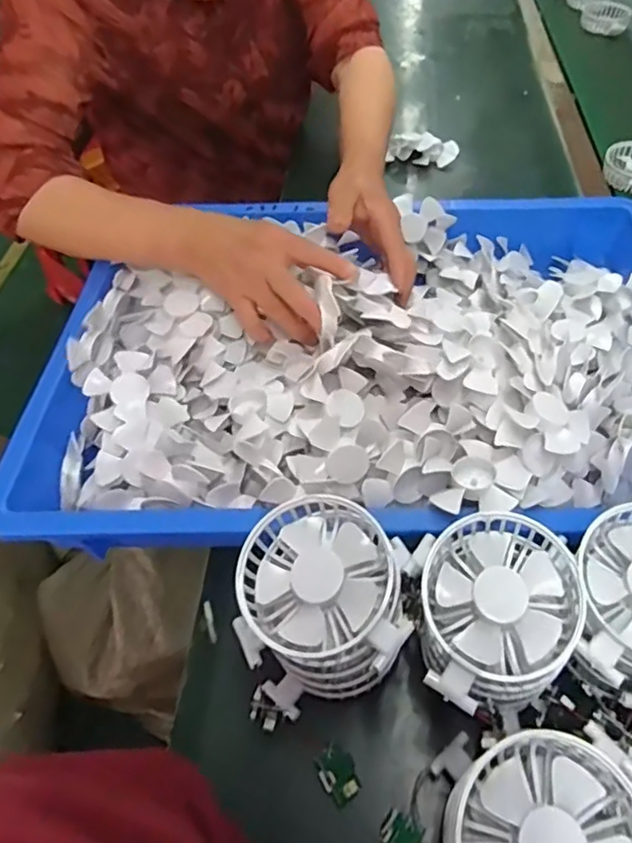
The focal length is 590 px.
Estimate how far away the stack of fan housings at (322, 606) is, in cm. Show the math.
Opposite edges: (296, 498), (295, 719)
Actual span ≈ 14.4 cm
Span in pixels = √((296 - 295)² + (719 - 498)²) = 221 px
Depth = focal length × actual span / span in pixels = 590 × 14.4 / 221 = 38.4 cm
